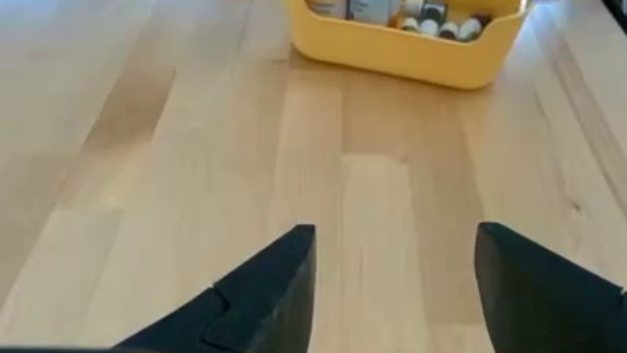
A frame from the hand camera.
Query: The surface at x=395, y=37 is how far from the camera, in centimetres? No need to be exact.
Result: Around 40 cm.
Query: From the camera's point of view, is the surface at x=460, y=329 or the surface at x=169, y=143 farther away?
Result: the surface at x=169, y=143
Query: Report the depth value at the surface at x=514, y=27. Measure in centimetres. No need to be exact.
Result: Approximately 37 cm.
Query: Distance from the surface at x=347, y=242 to the surface at x=186, y=142, in centimetres? No need to be exact.
Result: It comes to 14 cm.
Query: Does the surface at x=347, y=242 lie farther from the camera than the surface at x=186, y=142?
Result: no
Query: Camera-to-surface at x=258, y=170 range, in centimetres? No need to be exact.
Result: The surface at x=258, y=170 sits about 37 cm away.
